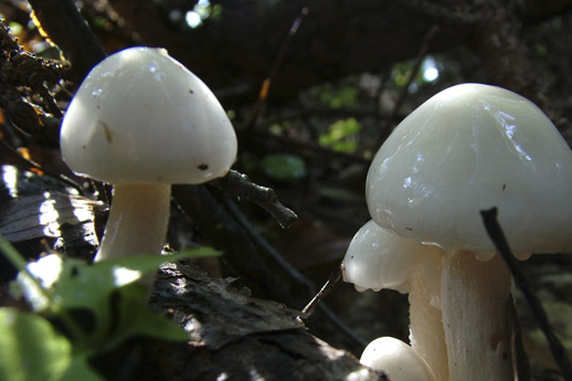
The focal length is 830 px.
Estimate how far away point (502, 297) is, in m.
0.237
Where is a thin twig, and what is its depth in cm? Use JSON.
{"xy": [547, 331], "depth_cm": 18.2}
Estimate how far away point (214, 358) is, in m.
0.193
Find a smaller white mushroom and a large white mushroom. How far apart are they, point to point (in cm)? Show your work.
Smaller white mushroom: at (144, 143), depth ≈ 18.0 cm
Large white mushroom: at (445, 217), depth ≈ 20.0 cm
Difference in the image plane ≈ 7.0 cm
Depth difference = 20.0 − 18.0 = 2.0 cm
Total distance = √(difference in the image plane² + depth difference²) = √(7.0² + 2.0²) = 7.3 cm
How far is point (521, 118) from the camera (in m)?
0.215
